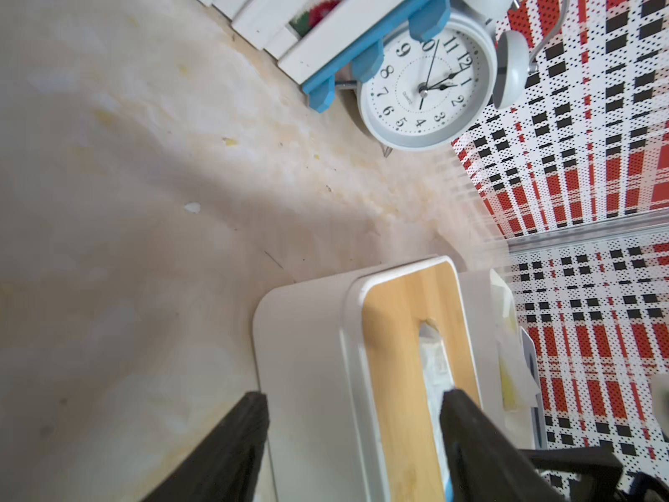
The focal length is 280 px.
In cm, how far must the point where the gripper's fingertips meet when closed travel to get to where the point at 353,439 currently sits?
1.4

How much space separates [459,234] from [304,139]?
33.3 cm

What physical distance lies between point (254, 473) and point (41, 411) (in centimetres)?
6.5

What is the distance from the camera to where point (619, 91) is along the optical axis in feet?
1.37

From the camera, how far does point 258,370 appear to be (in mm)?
140

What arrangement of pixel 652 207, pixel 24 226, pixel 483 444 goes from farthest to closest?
pixel 652 207, pixel 24 226, pixel 483 444

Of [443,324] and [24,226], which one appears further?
[443,324]

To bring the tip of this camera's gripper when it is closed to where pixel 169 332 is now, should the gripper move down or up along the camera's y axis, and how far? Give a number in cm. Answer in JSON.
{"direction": "up", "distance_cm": 1.9}

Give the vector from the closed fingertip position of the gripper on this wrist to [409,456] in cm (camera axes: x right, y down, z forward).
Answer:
(2.4, 2.6, 1.5)

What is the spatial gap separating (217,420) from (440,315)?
12.0 centimetres

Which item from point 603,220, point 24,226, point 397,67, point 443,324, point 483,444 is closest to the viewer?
point 483,444

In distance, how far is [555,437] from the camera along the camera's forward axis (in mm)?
628

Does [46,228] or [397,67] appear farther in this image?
[397,67]

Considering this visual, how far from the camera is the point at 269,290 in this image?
0.15m

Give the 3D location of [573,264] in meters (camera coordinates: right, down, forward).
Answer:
(0.641, 0.033, 0.714)

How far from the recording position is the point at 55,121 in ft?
0.34

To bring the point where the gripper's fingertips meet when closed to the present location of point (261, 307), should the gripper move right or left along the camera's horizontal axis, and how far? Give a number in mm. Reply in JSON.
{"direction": "left", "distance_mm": 42}

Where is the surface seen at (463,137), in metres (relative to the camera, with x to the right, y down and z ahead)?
(0.259, -0.212, 0.546)

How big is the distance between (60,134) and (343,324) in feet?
0.38

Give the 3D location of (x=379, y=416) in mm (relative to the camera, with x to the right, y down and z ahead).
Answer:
(17, 56, 101)

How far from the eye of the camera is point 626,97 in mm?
422

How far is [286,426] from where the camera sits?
0.12 meters

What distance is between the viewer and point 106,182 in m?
0.11

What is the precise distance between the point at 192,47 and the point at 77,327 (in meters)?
0.13

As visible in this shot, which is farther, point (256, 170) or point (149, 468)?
point (256, 170)

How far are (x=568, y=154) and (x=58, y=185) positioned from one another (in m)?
0.73

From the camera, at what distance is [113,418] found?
100 mm
